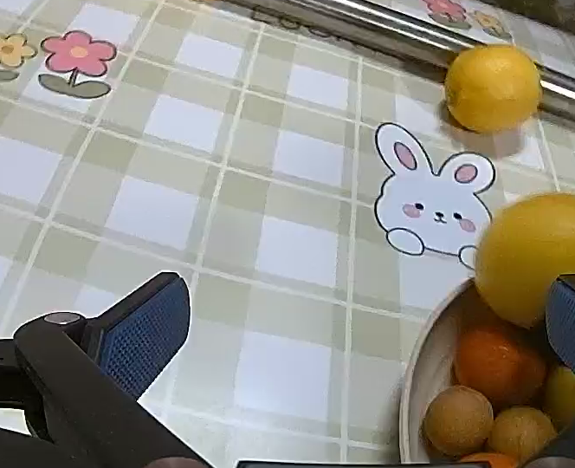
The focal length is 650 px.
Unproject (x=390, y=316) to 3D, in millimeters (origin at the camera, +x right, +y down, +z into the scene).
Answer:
(44, 36, 280)

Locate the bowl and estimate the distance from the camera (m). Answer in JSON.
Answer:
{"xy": [420, 363], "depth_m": 0.236}

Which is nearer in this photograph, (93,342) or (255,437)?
(93,342)

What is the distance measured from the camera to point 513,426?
22.3 cm

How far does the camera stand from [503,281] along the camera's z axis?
0.773 feet

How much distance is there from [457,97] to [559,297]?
0.811 feet

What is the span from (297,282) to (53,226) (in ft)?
0.35

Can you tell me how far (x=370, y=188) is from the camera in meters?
0.33

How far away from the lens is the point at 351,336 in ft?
0.88

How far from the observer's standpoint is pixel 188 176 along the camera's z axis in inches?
11.79

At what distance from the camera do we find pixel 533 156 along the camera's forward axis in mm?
387

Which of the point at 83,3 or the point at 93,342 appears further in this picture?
the point at 83,3

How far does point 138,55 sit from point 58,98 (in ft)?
0.19

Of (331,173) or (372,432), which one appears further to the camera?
(331,173)

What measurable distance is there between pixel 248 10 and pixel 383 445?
0.936 feet

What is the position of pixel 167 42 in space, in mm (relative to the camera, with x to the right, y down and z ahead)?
(-71, -108, 359)

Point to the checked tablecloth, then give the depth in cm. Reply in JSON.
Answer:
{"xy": [32, 168], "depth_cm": 27.5}

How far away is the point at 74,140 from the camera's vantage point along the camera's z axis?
0.29m

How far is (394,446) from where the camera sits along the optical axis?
239mm
